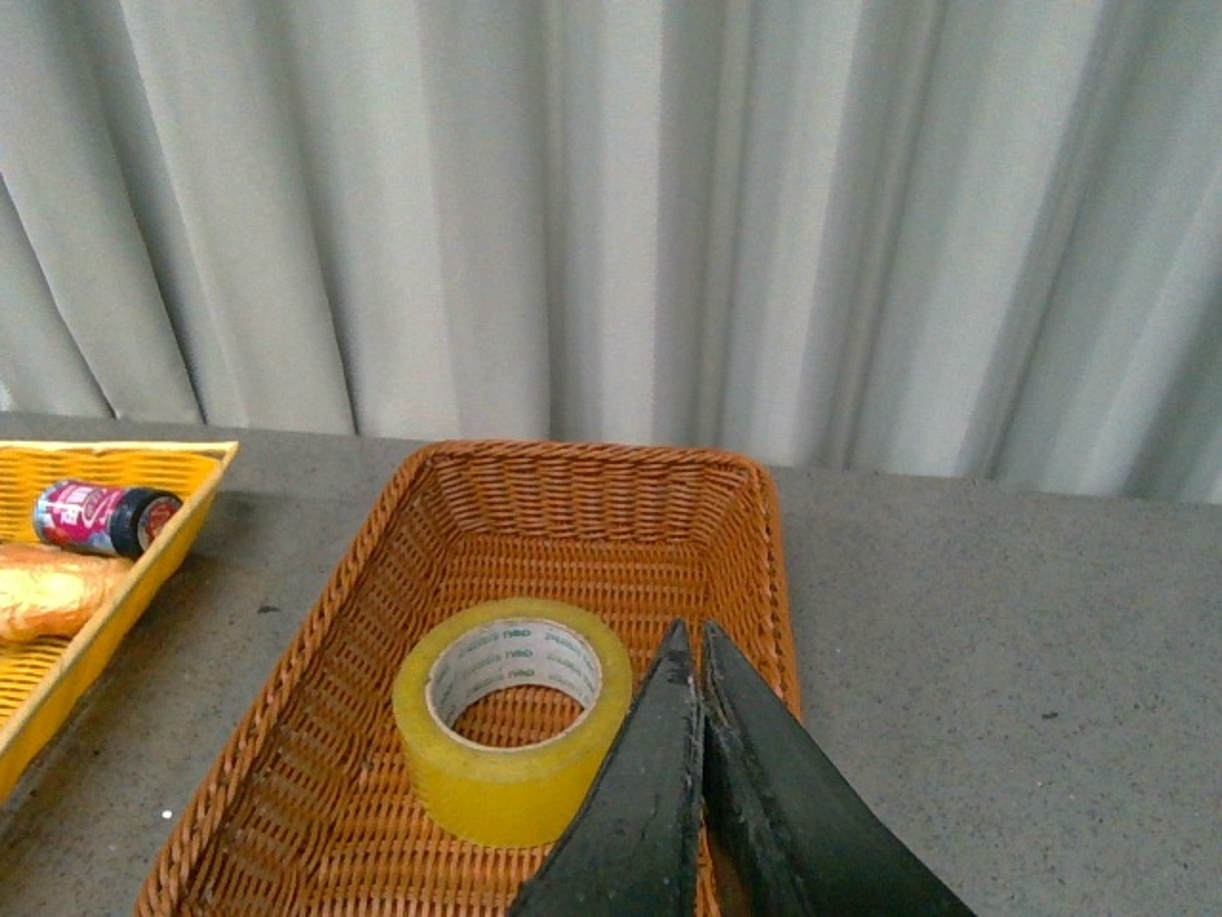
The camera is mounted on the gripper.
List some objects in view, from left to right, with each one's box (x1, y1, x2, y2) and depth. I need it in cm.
1. yellow plastic basket: [0, 441, 239, 800], 36.8 cm
2. bread in plastic bag: [0, 543, 132, 642], 43.0 cm
3. purple can: [32, 480, 181, 560], 49.0 cm
4. brown wicker basket: [137, 441, 800, 917], 34.3 cm
5. yellow tape roll: [393, 598, 632, 846], 31.7 cm

